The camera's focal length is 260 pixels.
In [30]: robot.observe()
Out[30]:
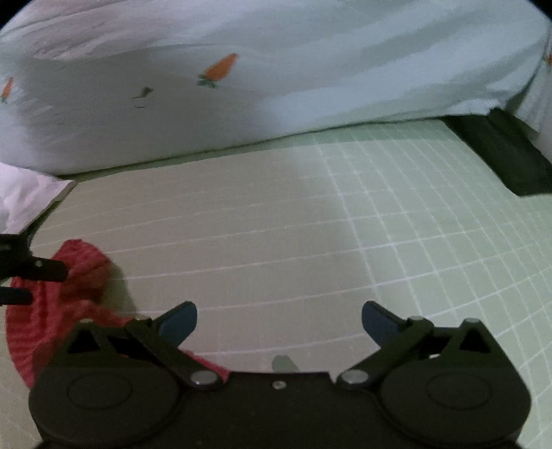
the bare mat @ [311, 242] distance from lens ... 11.1 inches
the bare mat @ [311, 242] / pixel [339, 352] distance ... 4.9 inches
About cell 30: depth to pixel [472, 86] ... 11.7 inches
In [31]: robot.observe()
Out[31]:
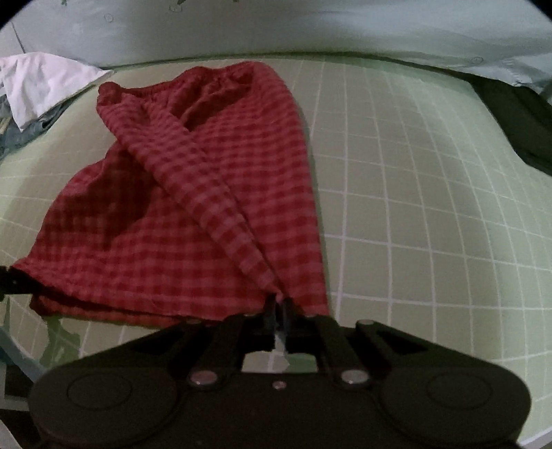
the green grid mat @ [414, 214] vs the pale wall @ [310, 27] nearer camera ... The green grid mat
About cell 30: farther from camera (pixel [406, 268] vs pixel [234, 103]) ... Pixel [234, 103]
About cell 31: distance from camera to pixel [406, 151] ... 9.6 inches
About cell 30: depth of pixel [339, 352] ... 7.9 inches
